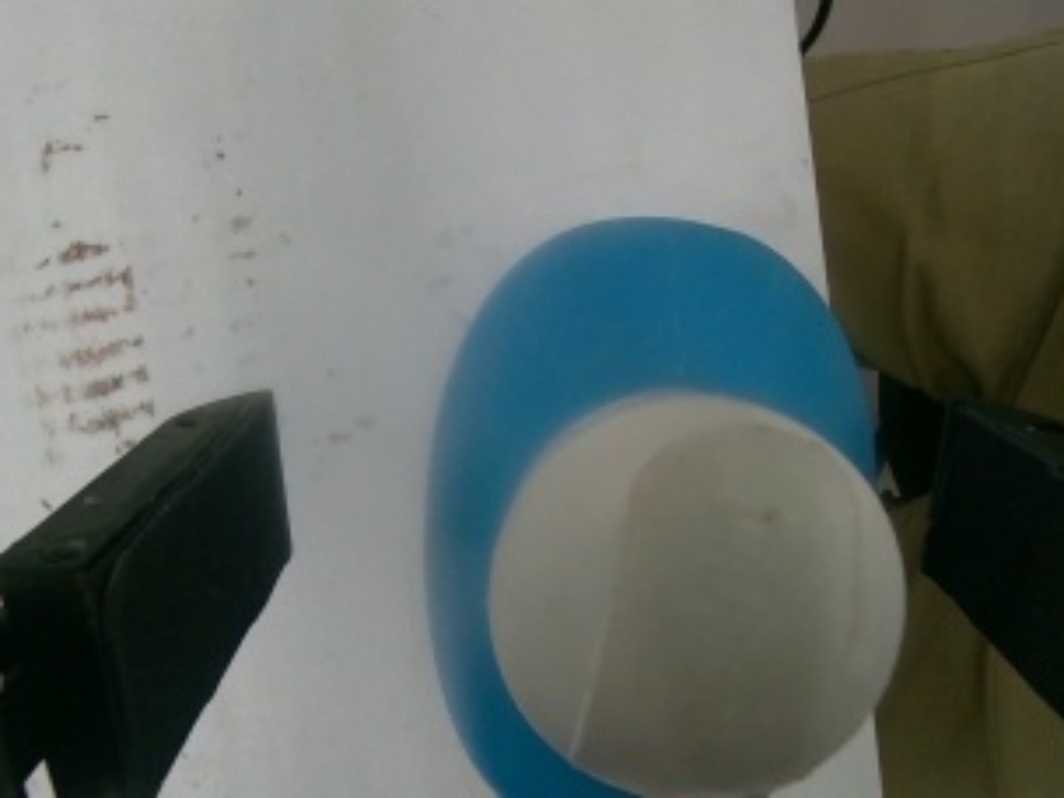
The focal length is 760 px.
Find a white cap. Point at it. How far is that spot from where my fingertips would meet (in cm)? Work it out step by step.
Where the fingertips would meet: at (593, 429), depth ~ 11.4 cm
White cap: at (694, 596), depth ~ 5.1 cm
Ahead = object depth - fingertip depth = 5.1 - 11.4 = -6.3 cm
Right of the fingertips ~ 0.2 cm
Down from the fingertips ~ 0.7 cm
Total distance = sqrt(ahead**2 + right**2 + down**2) = sqrt((-6.3)**2 + 0.2**2 + 0.7**2) = 6.3 cm
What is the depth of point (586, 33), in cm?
24.1
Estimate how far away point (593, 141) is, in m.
0.243
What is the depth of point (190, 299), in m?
0.249
